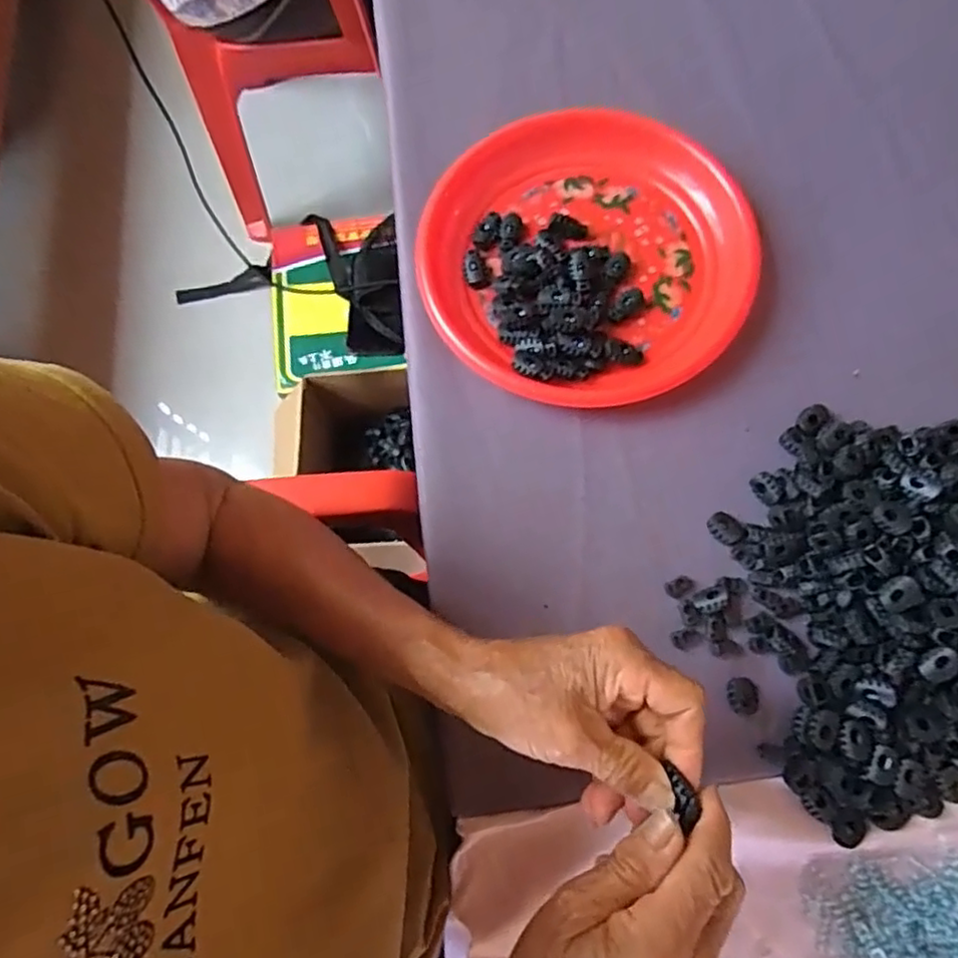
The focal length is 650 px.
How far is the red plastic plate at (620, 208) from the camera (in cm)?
45.1
